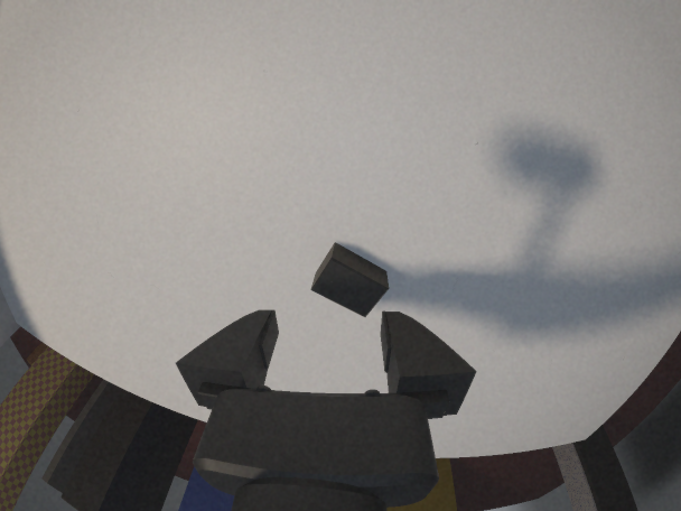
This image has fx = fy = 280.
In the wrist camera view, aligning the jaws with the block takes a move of 1.0cm to the right and 0.4cm up.
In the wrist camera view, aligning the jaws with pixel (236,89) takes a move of 5.3cm to the left and 11.1cm up.
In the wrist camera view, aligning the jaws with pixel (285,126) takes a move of 2.6cm to the left and 8.6cm up.
